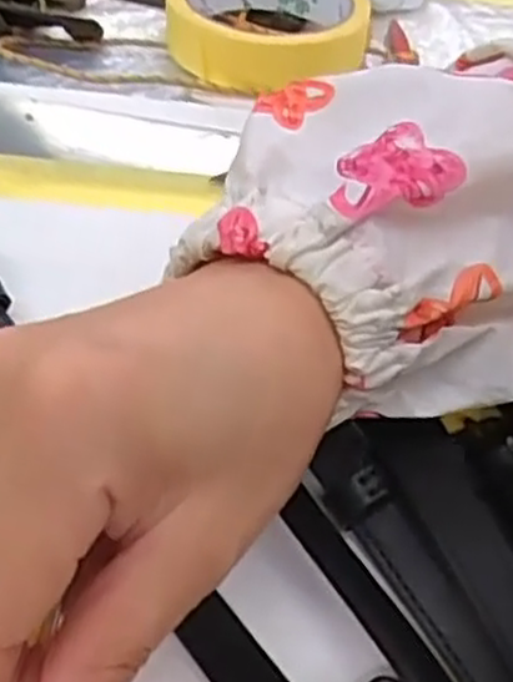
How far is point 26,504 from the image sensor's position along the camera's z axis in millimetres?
148

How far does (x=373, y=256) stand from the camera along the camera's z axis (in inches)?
7.61

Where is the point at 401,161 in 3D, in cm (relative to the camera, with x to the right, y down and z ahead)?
(3.3, -4.1, 19.9)

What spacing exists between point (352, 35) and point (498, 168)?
20.1 centimetres

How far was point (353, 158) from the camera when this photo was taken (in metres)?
0.209

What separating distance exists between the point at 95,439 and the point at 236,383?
0.031 meters

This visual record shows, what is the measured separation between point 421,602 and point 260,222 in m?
0.101

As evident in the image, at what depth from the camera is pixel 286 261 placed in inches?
7.44

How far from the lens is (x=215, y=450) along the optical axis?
6.57 inches

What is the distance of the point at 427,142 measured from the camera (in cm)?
20.7

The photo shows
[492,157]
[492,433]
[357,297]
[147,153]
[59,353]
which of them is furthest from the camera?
[147,153]

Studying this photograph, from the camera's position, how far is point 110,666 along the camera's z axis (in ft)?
0.550

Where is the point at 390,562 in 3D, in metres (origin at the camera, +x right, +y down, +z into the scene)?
(0.034, 0.056, 0.227)

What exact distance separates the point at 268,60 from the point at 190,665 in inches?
10.38

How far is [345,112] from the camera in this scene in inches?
9.32

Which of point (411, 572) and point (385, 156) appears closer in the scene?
point (385, 156)

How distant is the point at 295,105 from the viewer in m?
0.242

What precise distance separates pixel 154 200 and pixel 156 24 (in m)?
0.176

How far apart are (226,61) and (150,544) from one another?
0.884ft

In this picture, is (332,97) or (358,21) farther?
(358,21)

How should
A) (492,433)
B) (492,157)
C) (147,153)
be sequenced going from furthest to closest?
(147,153) → (492,433) → (492,157)

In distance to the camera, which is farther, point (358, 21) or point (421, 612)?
point (358, 21)

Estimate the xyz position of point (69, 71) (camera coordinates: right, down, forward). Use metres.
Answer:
(-0.081, -0.117, 0.384)
